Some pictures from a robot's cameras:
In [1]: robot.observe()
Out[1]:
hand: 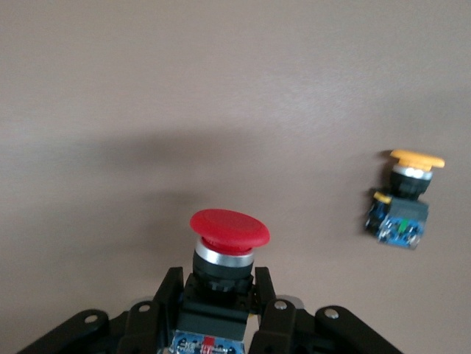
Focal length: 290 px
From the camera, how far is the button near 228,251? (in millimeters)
125mm.
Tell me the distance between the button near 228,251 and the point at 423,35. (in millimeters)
roughly 238mm
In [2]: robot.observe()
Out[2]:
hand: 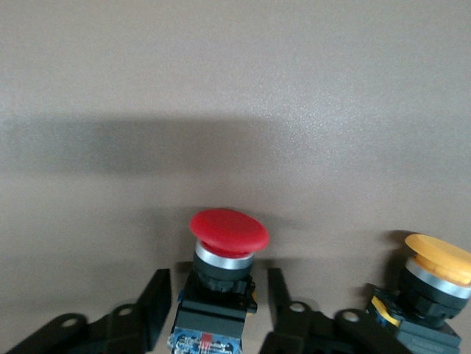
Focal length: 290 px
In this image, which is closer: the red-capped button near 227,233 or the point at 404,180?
The red-capped button near 227,233 is closer to the camera.
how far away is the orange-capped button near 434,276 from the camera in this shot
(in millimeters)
The camera is 132mm from the orange-capped button near 434,276.
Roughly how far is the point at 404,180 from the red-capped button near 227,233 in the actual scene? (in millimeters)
It comes to 98mm.
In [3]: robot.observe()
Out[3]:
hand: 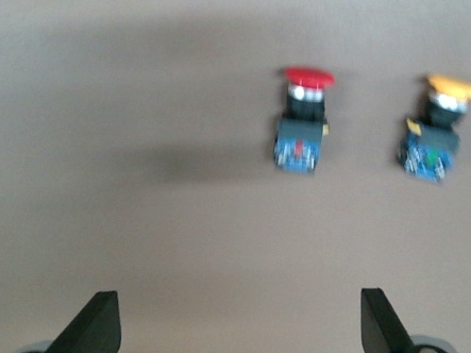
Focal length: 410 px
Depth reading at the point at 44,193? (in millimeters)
Close to 374mm.
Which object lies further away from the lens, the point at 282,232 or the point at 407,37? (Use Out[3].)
That's the point at 282,232.
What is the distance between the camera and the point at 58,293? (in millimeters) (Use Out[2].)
About 156mm from the camera.
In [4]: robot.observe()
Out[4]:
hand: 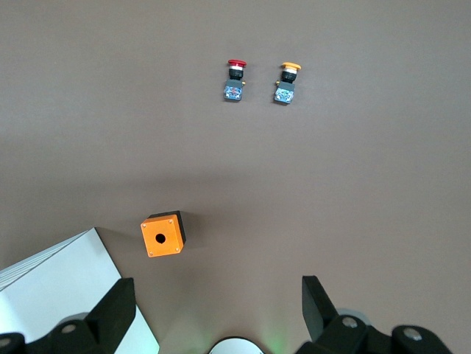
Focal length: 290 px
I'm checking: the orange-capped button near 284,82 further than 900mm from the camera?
no
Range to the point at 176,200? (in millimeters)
651mm from the camera.
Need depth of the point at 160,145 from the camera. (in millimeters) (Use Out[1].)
It's 244mm away.
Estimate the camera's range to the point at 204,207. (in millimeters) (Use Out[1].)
Roughly 254mm.
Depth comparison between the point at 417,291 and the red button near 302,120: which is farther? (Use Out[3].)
the point at 417,291
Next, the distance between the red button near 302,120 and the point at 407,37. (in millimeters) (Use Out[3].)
About 102mm apart.
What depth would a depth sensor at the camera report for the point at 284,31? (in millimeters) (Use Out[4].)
The camera is 576mm from the point at 284,31.
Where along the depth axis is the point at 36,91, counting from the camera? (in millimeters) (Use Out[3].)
About 340mm.
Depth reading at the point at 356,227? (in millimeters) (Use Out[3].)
I'd estimate 363mm.
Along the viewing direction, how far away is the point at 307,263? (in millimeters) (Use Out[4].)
The depth is 667mm.
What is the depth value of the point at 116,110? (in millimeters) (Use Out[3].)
It's 340mm away.
